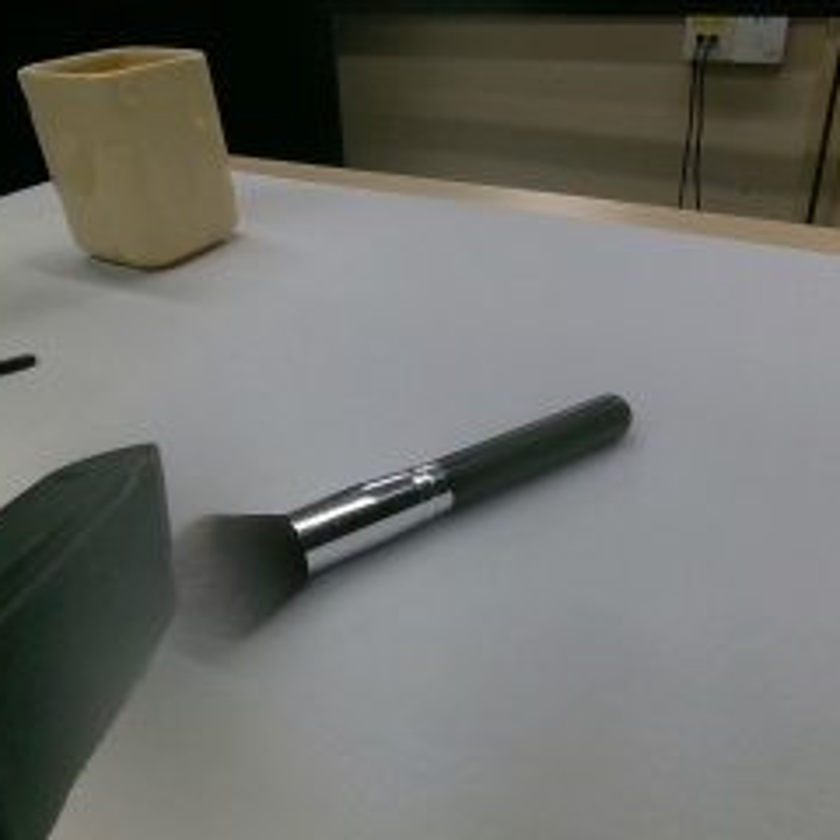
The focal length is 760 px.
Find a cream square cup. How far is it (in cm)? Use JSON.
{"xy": [120, 99], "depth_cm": 39.2}
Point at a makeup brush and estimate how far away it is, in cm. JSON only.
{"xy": [250, 558], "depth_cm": 21.1}
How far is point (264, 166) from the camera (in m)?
0.710
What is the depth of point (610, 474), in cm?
26.4
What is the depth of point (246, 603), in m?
0.210
